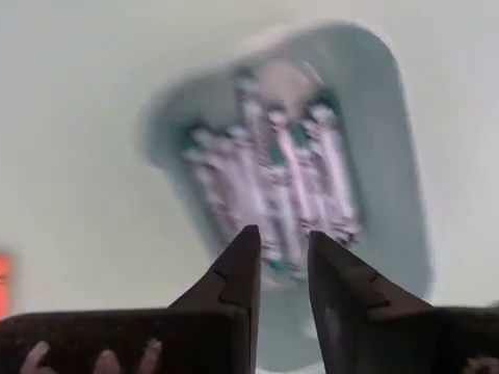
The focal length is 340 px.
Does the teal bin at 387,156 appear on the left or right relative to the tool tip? Going by the photo, right.
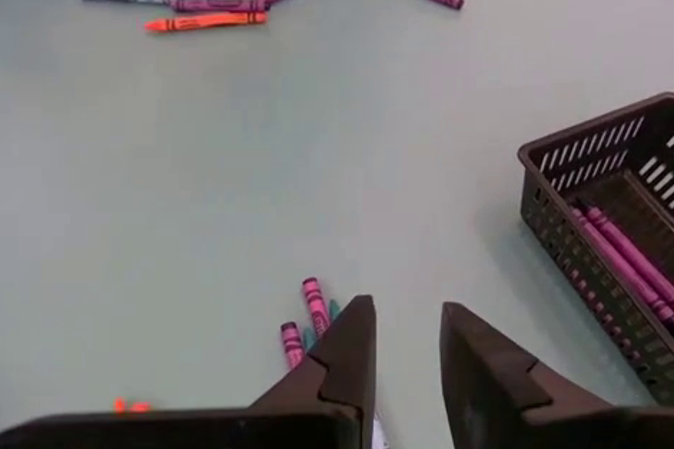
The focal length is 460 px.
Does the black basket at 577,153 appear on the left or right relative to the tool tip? Going by the photo, right.
